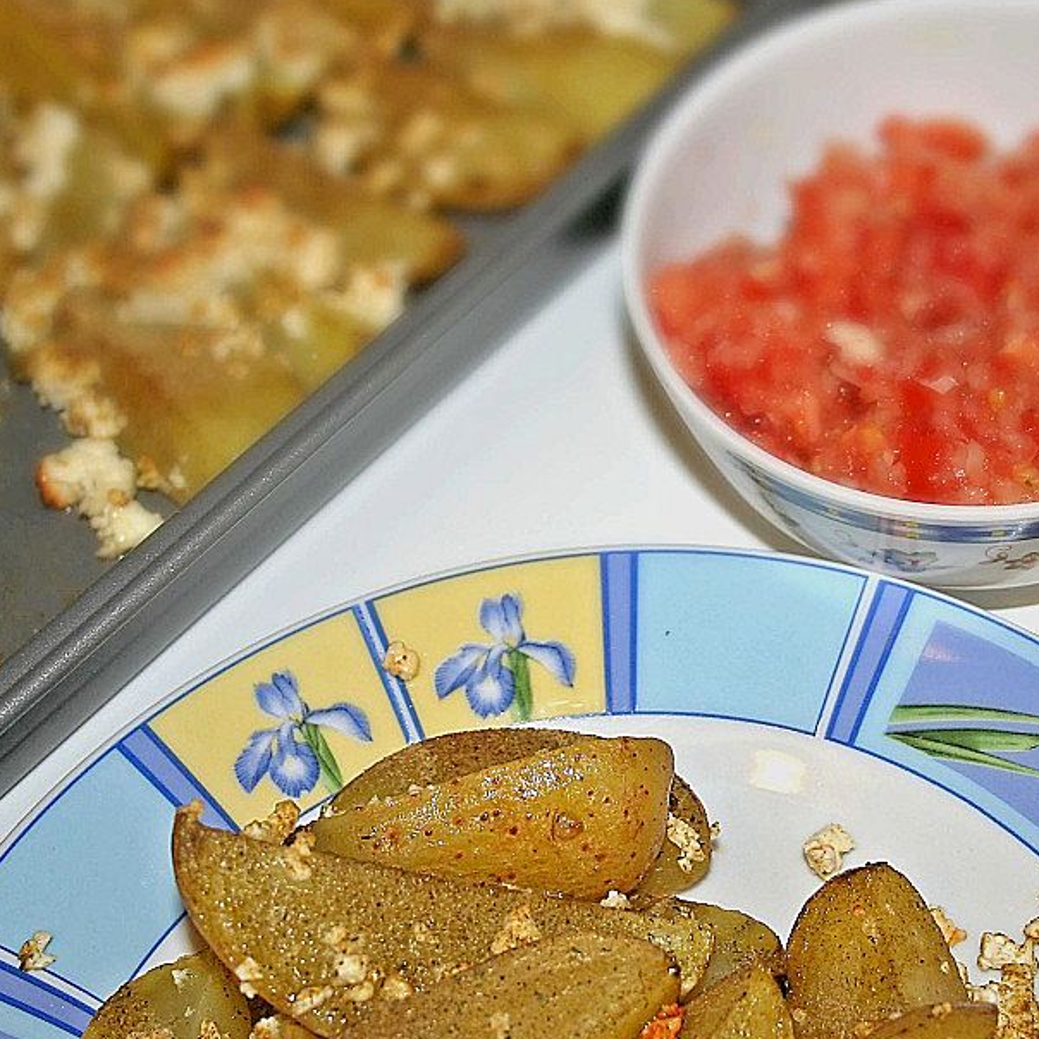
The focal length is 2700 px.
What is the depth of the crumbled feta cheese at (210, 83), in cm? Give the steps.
Edge pixels: (158, 109), (251, 53)
True size ≈ 2.1 cm
Size in the image = √((251 − 158)² + (109 − 53)²) = 109 px
Distance from the camera = focal length × true size ÷ size in the image = 2700 × 2.1 ÷ 109 = 52.0 cm
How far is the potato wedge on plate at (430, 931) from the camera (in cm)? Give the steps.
Edge pixels: (171, 866), (699, 979)
True size ≈ 7.4 cm
Size in the image = √((699 − 171)² + (979 − 866)²) = 540 px
Distance from the camera = focal length × true size ÷ size in the image = 2700 × 7.4 ÷ 540 = 37.0 cm
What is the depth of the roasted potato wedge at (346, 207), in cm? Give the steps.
Edge pixels: (205, 147), (454, 264)
True size ≈ 5.1 cm
Size in the image = √((454 − 205)² + (264 − 147)²) = 275 px
Distance from the camera = focal length × true size ÷ size in the image = 2700 × 5.1 ÷ 275 = 50.1 cm
